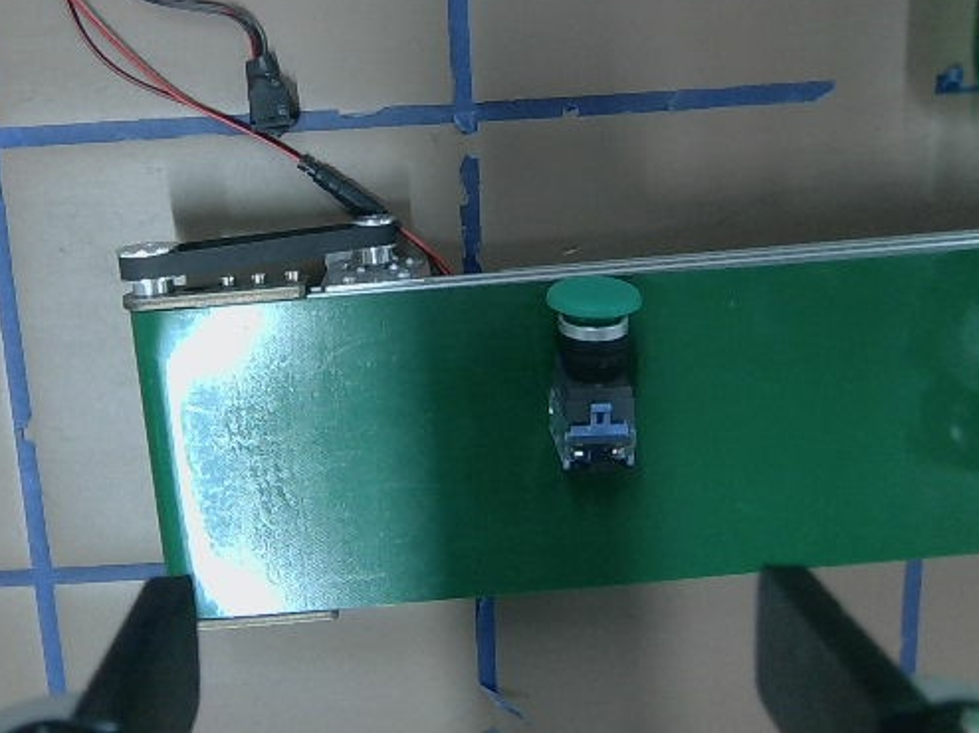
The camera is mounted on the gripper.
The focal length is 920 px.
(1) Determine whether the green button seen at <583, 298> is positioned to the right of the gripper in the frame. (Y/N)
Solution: Y
